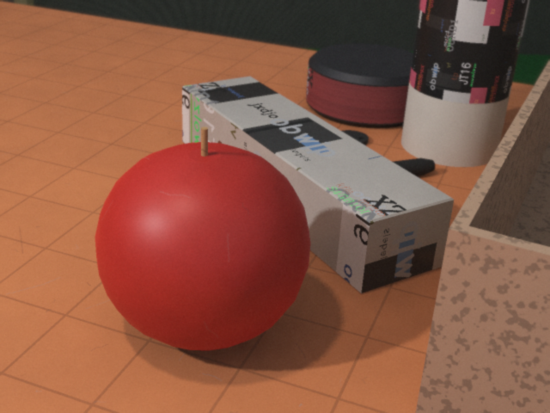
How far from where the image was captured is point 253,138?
0.377m

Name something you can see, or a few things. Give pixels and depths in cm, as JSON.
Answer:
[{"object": "box", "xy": [332, 181], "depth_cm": 33.6}]

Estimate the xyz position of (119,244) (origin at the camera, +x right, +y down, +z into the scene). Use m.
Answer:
(-0.052, 0.013, 0.251)

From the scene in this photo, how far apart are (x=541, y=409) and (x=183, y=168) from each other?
141 mm

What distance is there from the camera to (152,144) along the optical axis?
453 millimetres

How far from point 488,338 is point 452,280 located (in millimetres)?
22

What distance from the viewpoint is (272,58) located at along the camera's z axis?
0.617 m

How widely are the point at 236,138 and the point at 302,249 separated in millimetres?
140

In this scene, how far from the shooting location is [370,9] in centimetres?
385.0

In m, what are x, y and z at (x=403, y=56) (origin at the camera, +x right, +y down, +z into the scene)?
(0.090, -0.105, 0.519)

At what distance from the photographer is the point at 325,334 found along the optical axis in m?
0.297

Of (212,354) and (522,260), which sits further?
(212,354)

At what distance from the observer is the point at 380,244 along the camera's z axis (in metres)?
0.314

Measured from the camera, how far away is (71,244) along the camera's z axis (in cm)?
34.7

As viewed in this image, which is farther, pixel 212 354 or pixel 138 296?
pixel 212 354

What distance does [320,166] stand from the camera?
34.9 centimetres

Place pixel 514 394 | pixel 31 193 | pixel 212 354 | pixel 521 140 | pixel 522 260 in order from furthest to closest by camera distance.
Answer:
pixel 31 193 > pixel 521 140 > pixel 212 354 > pixel 514 394 > pixel 522 260

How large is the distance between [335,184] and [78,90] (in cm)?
26.7
